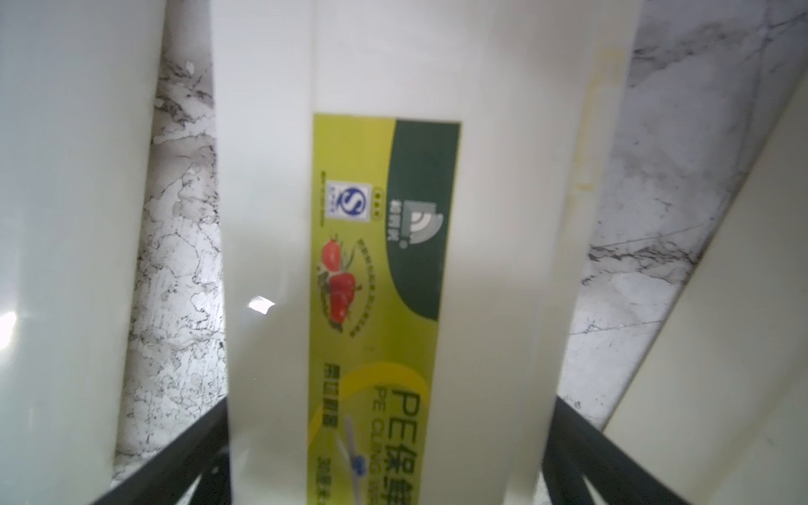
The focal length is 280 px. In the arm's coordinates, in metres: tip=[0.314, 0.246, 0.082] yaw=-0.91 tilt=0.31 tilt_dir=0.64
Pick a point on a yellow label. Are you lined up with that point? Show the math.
Yellow label: pixel (383, 179)
Spot straight below the gripper: (396, 407)
Error right in the picture ≈ -0.004 m
Error up in the picture ≈ 0.069 m
Picture right, in the arm's axes = (cos(yaw), sin(yaw)) = (cos(-0.91), sin(-0.91)) = (0.614, -0.790)
Picture up, in the arm's axes = (-sin(yaw), cos(yaw)) = (0.790, 0.614)
Move = error right × picture right + error up × picture up = -0.004 × (0.614, -0.790) + 0.069 × (0.790, 0.614) = (0.052, 0.046) m
Target = tip + move = (0.314, 0.246) + (0.052, 0.046) = (0.366, 0.292) m
Distance to move = √(0.052² + 0.046²) = 0.069 m
Lined up (within 0.02 m)? 0.069 ≥ 0.02, so no
